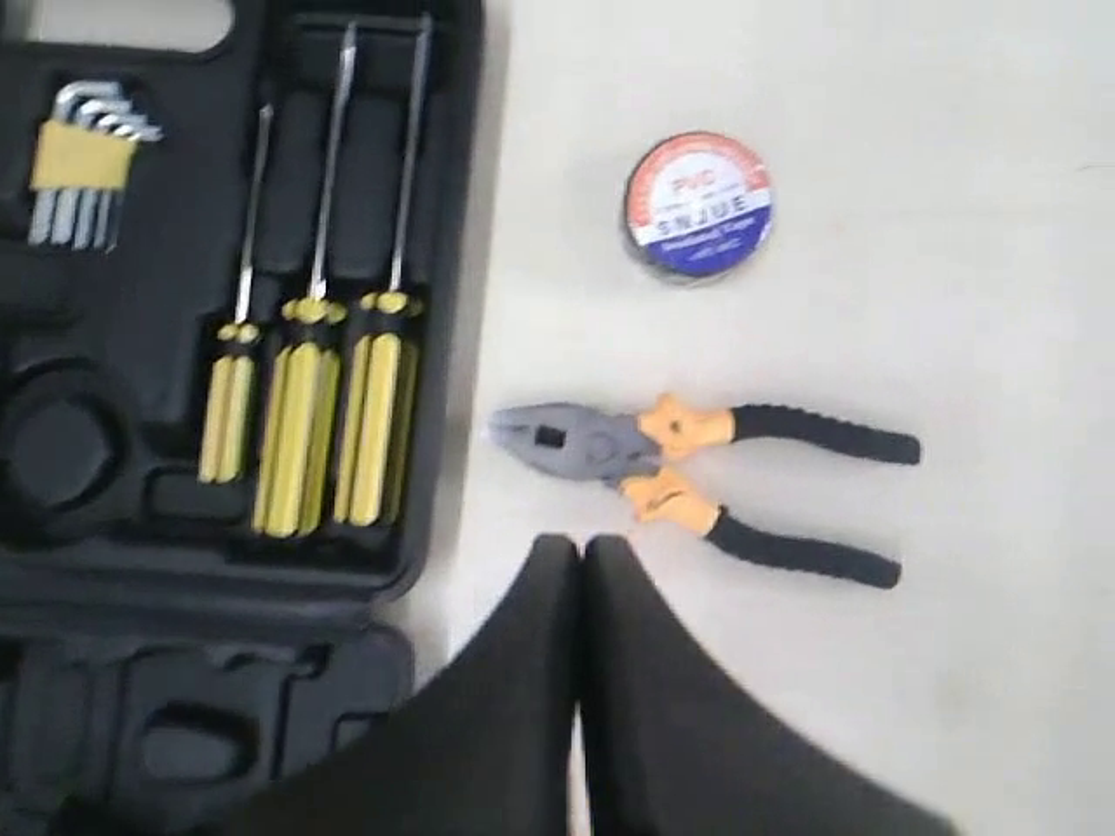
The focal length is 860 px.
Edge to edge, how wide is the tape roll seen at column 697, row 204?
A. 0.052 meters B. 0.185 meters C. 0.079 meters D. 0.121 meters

A.

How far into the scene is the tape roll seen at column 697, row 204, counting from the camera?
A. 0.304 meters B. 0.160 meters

A.

